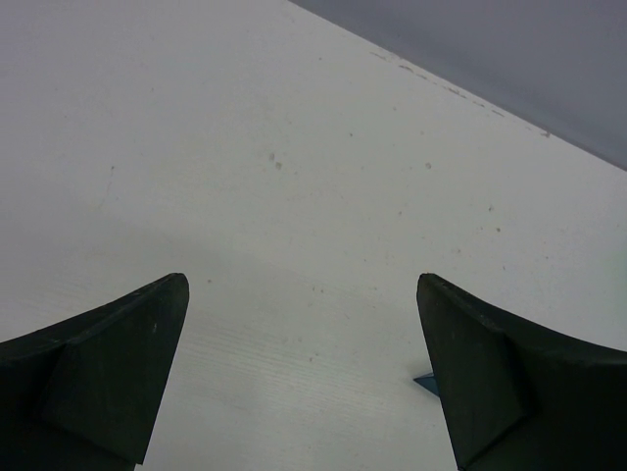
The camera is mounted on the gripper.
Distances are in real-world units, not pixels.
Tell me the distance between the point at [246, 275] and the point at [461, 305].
Approximately 227 millimetres.
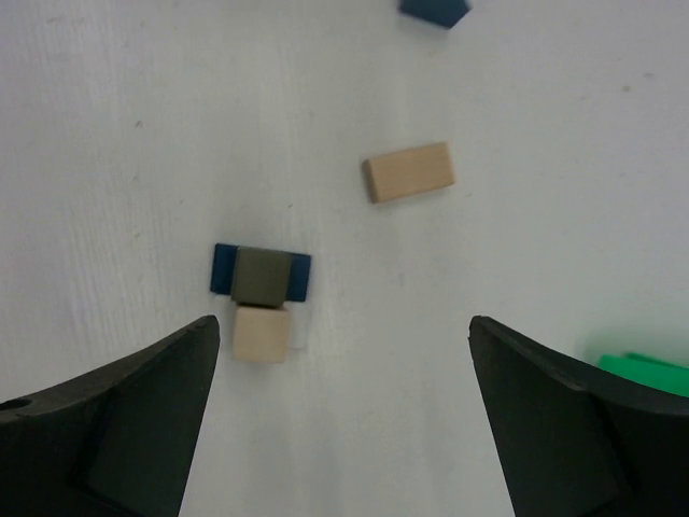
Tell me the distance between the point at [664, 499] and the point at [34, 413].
Approximately 97 millimetres.
